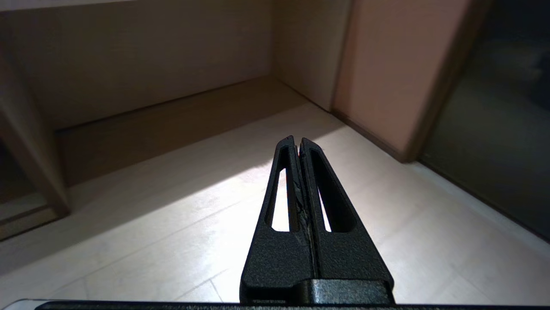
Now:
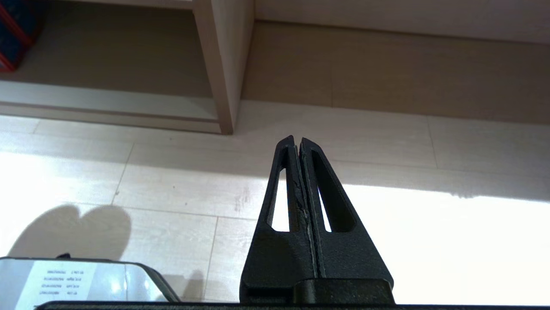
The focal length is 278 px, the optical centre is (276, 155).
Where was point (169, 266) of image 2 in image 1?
out of view
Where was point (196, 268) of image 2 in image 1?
out of view
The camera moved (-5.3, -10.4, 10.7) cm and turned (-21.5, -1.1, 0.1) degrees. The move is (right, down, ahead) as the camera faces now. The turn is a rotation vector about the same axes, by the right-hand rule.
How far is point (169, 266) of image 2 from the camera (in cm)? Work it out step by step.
In image 1: out of view, so can't triangulate
Depth ~ 67.3 cm
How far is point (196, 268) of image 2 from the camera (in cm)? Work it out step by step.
In image 1: out of view, so can't triangulate
Depth ~ 67.4 cm
